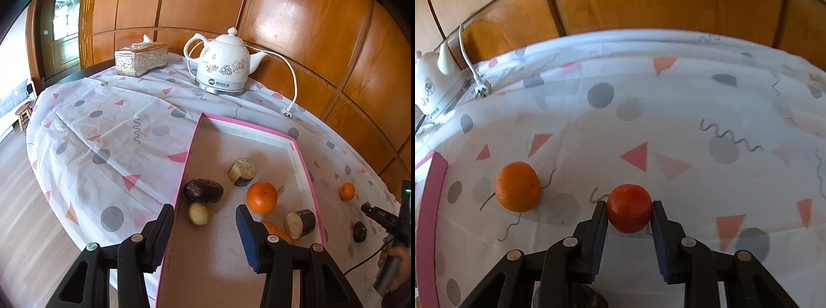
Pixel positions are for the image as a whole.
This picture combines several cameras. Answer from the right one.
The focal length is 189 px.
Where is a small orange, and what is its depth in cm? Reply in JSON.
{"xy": [517, 186], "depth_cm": 11.9}
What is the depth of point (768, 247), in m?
0.10
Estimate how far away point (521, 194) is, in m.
0.12
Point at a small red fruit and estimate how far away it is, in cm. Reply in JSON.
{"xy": [630, 208], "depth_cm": 10.5}
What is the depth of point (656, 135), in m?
0.17
